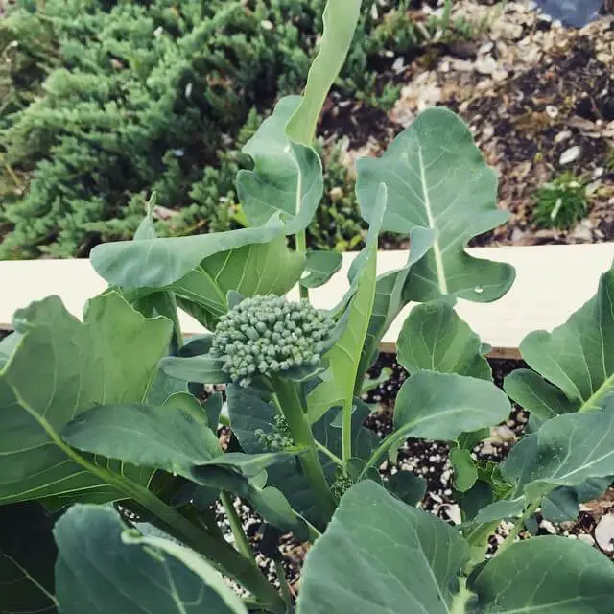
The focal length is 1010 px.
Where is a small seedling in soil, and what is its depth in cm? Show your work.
Location: (560, 202)
Edges: (538, 225), (583, 179)
Apparent size = √((583 − 538)² + (225 − 179)²) = 64 px
Physical size ≈ 6.5 cm
Distance from the camera = focal length × physical size / apparent size = 1010 × 6.5 / 64 = 102.6 cm
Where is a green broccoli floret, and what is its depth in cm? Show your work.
Location: (270, 337)
Edges: (211, 348), (334, 324)
Apparent size = √((334 − 211)² + (348 − 324)²) = 125 px
Physical size ≈ 5.7 cm
Distance from the camera = focal length × physical size / apparent size = 1010 × 5.7 / 125 = 46.1 cm
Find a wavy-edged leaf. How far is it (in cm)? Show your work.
Location: (179, 449)
Edges: (83, 414), (295, 516)
Apparent size = √((295 − 83)² + (516 − 414)²) = 235 px
Physical size ≈ 10.4 cm
Distance from the camera = focal length × physical size / apparent size = 1010 × 10.4 / 235 = 44.7 cm
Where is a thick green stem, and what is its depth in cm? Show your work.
Location: (213, 551)
Edges: (130, 485), (282, 604)
Apparent size = √((282 − 130)² + (604 − 485)²) = 193 px
Physical size ≈ 10.2 cm
Distance from the camera = focal length × physical size / apparent size = 1010 × 10.2 / 193 = 53.4 cm
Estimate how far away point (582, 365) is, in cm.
58.8
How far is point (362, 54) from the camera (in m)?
1.171
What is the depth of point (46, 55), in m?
1.385
